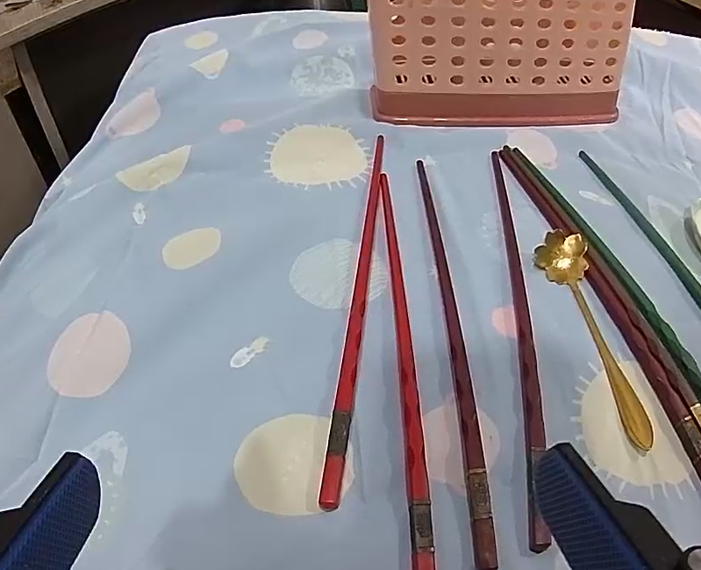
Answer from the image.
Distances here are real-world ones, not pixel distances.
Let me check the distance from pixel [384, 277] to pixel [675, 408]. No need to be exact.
152 millimetres
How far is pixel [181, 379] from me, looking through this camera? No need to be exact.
227 millimetres
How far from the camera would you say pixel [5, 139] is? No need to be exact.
588 millimetres
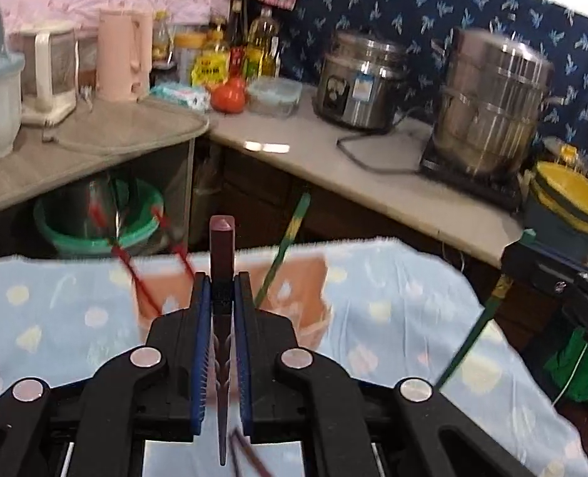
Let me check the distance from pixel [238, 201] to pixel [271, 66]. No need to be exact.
459 millimetres
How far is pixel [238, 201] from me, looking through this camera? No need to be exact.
1103 millimetres
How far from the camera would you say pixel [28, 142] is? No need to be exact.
618 millimetres
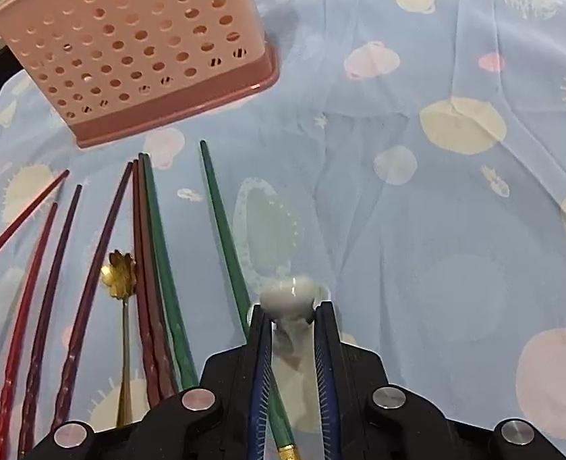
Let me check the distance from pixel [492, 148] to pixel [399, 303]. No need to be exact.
101 millimetres
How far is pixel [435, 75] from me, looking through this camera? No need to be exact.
254 millimetres
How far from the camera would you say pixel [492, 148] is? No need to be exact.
204 millimetres
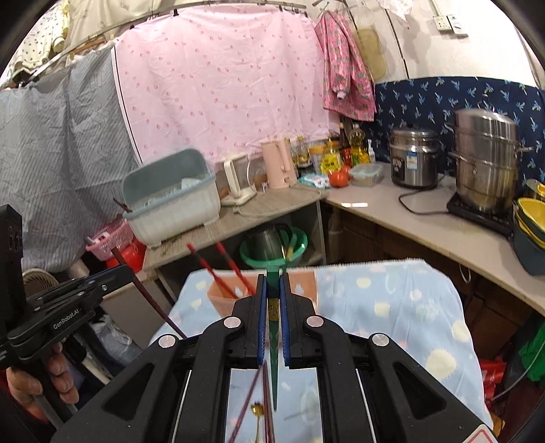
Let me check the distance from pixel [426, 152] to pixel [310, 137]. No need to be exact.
714 millimetres
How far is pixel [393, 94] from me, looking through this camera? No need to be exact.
841 millimetres
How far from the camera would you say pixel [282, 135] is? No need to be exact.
1104 millimetres
